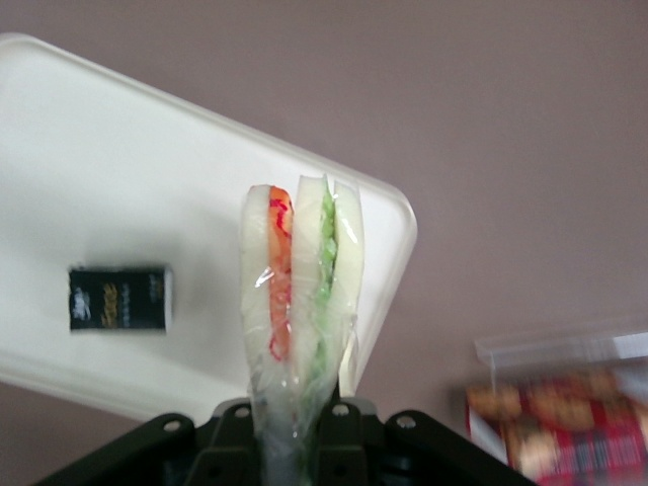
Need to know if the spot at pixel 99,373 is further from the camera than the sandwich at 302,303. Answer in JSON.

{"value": true}

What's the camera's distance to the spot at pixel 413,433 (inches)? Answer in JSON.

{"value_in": 3.8}

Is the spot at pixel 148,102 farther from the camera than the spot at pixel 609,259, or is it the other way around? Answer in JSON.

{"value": "spot at pixel 609,259"}

